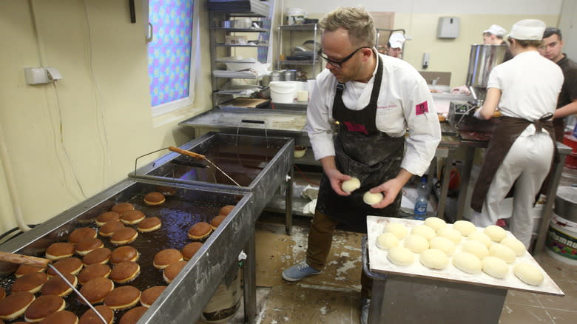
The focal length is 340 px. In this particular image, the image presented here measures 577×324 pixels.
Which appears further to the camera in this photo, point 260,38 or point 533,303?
point 260,38

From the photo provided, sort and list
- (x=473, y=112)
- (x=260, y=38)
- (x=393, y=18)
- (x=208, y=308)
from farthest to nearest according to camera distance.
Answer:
(x=393, y=18) > (x=260, y=38) > (x=473, y=112) > (x=208, y=308)

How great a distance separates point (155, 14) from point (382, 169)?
2165 mm

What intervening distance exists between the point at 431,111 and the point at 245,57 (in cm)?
299

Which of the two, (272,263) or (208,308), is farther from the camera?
(272,263)

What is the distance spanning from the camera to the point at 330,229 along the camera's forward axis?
2258mm

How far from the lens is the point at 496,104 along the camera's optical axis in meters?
2.51

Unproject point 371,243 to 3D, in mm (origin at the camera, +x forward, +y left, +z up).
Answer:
(1471, -362, -352)

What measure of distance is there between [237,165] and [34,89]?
3.74 ft

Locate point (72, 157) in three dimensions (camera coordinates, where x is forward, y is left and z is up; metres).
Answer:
(1.85, 1.19, 0.03)

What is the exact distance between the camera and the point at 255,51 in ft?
15.3

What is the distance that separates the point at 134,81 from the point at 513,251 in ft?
7.78

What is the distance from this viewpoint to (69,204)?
189 cm

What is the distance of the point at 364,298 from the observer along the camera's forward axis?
85.8 inches

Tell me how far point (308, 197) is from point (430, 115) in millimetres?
1796

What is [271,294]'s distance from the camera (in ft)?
7.67

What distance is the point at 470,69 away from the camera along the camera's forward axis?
3197mm

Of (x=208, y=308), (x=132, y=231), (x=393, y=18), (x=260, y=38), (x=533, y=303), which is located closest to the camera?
(x=132, y=231)

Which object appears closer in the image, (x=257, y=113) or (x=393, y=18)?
(x=257, y=113)

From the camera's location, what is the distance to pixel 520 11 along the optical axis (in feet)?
17.1

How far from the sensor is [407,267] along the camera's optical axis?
1.32m

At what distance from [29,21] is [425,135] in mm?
2003

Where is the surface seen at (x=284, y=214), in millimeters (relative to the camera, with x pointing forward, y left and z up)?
(3471, 42, -543)
